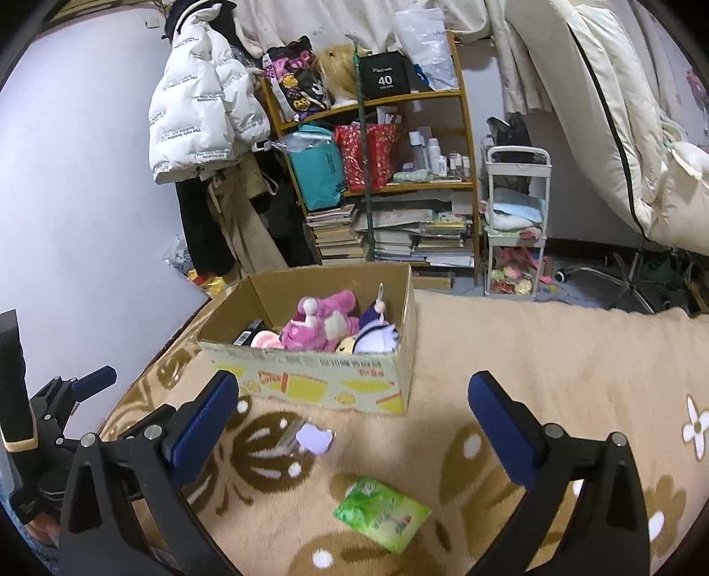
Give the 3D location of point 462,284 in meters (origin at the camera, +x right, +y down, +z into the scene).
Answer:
(0.450, -0.041, 1.069)

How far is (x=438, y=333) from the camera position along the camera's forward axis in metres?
0.37

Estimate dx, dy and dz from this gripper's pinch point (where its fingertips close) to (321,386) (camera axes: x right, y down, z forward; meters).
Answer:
(-0.034, 0.061, 0.146)

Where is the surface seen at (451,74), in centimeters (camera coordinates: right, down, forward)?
(30.5, -68.5, 60.7)

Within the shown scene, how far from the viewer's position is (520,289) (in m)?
0.87

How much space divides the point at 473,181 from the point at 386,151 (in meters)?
0.32

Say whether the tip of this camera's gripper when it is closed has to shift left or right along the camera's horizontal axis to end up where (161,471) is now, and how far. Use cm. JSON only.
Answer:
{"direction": "left", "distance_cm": 5.0}

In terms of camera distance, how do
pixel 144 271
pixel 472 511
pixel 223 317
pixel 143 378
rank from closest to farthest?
1. pixel 472 511
2. pixel 223 317
3. pixel 143 378
4. pixel 144 271

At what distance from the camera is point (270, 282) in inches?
15.46

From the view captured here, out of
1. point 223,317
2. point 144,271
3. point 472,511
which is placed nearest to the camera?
point 472,511

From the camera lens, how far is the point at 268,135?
33.54 inches

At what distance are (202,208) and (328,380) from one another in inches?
38.92

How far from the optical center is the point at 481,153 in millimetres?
829

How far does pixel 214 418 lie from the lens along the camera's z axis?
3.10 inches

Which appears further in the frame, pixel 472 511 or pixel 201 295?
pixel 201 295

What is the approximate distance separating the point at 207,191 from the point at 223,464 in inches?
39.29

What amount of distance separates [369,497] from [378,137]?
947 millimetres

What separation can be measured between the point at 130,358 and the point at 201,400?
1.33m

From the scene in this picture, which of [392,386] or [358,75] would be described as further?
[358,75]

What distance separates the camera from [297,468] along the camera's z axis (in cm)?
25.5

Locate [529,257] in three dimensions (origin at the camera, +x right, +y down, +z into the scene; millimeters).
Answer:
(752, -158, 990)

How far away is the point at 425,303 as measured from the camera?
0.43 meters

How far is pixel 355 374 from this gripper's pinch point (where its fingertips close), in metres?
0.12

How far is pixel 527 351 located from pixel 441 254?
78.9 cm

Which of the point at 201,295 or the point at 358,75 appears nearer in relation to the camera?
the point at 358,75

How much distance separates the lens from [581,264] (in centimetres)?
93.9

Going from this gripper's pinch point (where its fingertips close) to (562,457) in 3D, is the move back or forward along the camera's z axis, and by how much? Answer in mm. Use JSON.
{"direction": "back", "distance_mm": 81}
